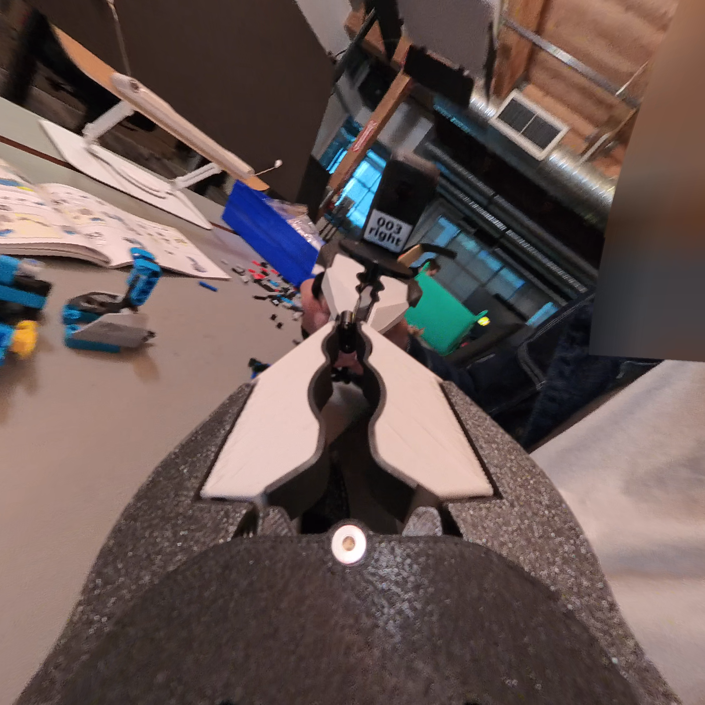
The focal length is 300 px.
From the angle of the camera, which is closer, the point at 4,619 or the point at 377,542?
the point at 377,542

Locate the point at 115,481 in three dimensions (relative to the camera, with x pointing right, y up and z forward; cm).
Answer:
(-12.6, -6.9, 15.7)

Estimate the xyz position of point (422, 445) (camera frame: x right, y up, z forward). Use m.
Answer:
(0.017, -0.023, 0.074)

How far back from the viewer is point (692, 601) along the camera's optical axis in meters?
0.144

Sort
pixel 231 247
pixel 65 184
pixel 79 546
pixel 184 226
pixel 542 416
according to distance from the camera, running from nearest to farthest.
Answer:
pixel 79 546
pixel 542 416
pixel 65 184
pixel 184 226
pixel 231 247

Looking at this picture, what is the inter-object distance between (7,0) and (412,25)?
224.7cm

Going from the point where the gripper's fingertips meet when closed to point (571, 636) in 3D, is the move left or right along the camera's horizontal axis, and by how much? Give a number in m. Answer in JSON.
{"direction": "right", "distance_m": 0.031}

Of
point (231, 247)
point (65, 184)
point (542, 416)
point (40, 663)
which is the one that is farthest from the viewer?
point (231, 247)

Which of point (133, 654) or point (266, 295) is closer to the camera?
point (133, 654)

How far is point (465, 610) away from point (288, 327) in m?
0.455

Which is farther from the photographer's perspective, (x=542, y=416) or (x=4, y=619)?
(x=542, y=416)

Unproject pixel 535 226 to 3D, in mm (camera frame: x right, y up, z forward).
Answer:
(3056, 2112, 4938)

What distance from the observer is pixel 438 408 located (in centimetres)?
8.5

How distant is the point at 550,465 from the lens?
0.786 ft

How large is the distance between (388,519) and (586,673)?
9.05 inches

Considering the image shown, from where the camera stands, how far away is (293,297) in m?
0.610

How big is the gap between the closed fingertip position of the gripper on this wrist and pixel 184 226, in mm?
510

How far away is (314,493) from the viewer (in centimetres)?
7.3

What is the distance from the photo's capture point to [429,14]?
2.270ft

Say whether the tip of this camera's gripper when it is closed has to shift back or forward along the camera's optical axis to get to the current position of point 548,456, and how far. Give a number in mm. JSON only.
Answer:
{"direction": "forward", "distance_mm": 94}

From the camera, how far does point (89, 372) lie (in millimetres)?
195

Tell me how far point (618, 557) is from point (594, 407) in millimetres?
114

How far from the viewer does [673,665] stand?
154 mm

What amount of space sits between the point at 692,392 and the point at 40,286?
0.425 meters

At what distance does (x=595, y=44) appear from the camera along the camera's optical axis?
2.677 metres

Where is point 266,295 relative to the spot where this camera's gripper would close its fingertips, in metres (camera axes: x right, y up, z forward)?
(-0.151, 0.086, 0.368)

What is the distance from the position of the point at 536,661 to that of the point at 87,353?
268 millimetres
